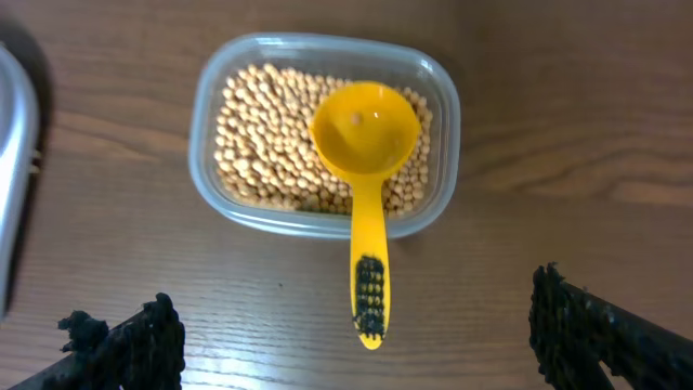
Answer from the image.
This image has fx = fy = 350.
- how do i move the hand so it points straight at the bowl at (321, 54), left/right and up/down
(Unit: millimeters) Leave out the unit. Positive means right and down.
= [-15, -58]
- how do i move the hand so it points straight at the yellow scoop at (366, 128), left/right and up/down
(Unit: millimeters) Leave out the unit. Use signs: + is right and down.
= [15, -12]
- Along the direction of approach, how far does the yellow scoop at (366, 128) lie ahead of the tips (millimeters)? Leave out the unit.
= 163
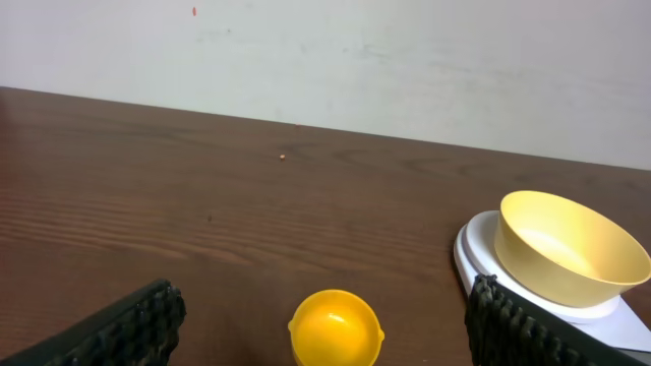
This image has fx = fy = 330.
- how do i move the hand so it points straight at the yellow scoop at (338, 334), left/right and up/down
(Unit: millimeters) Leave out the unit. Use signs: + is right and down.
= [8, 147]
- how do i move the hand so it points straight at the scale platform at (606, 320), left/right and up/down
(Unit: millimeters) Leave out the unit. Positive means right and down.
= [243, 161]
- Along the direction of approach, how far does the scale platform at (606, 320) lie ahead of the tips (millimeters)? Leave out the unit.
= 133
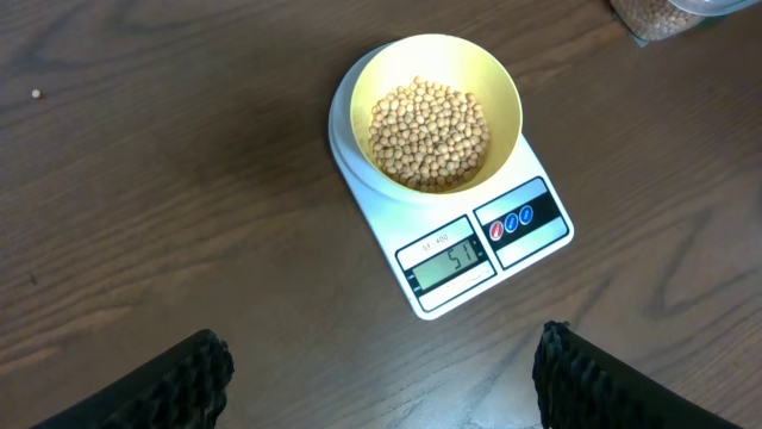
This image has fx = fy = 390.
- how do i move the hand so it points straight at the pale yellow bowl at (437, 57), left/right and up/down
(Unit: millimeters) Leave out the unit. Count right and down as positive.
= [41, -51]
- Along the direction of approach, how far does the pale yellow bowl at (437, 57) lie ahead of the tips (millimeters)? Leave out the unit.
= 244
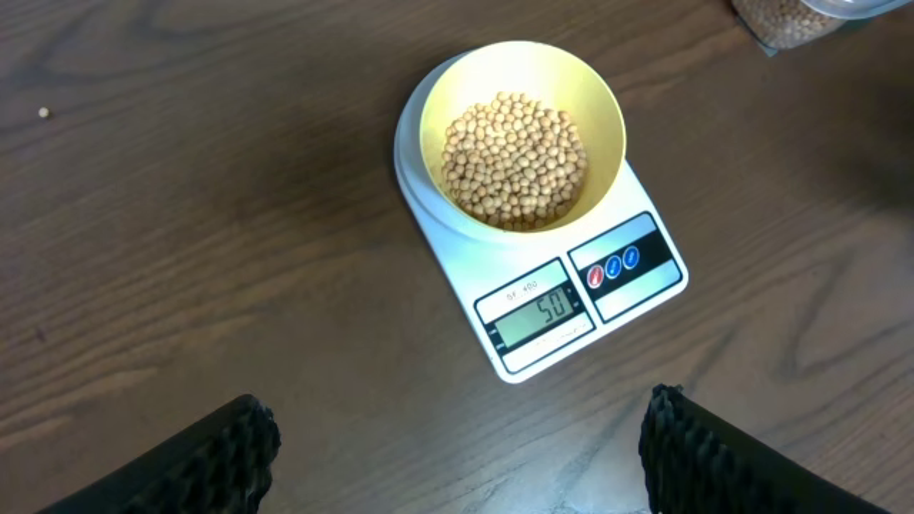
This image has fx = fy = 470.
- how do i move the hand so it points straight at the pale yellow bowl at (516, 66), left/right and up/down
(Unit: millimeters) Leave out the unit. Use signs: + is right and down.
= [35, -52]
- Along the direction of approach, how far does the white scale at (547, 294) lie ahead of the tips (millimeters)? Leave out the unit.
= 200
